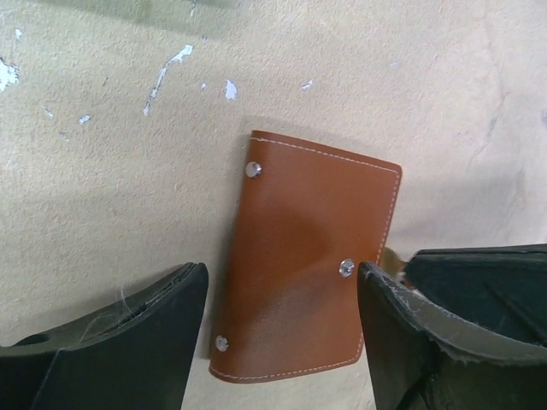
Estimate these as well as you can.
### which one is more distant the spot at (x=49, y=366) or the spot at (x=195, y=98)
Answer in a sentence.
Between the spot at (x=49, y=366) and the spot at (x=195, y=98), the more distant from the lens is the spot at (x=195, y=98).

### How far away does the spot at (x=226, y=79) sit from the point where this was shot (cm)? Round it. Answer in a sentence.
The spot at (x=226, y=79) lies at roughly 15 cm from the camera.

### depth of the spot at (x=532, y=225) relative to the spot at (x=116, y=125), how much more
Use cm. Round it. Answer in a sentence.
The distance from the camera to the spot at (x=532, y=225) exceeds that to the spot at (x=116, y=125) by 16 cm.

